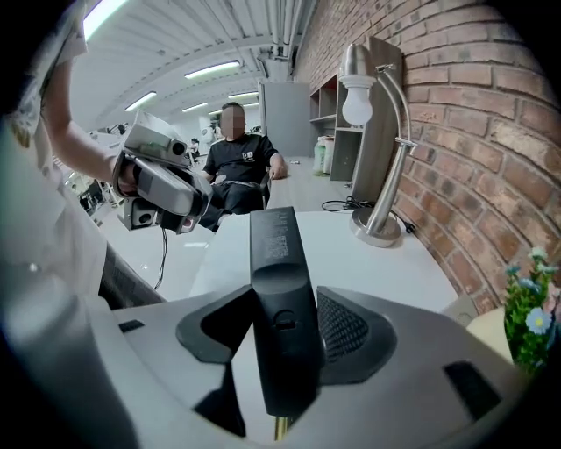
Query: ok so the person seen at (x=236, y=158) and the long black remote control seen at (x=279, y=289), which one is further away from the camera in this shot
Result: person
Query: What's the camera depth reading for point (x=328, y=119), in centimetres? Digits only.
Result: 66.1
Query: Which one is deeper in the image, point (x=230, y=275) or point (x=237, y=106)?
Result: point (x=237, y=106)
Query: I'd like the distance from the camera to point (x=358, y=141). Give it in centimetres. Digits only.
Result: 56.3
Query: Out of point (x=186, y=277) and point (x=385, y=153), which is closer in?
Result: point (x=385, y=153)
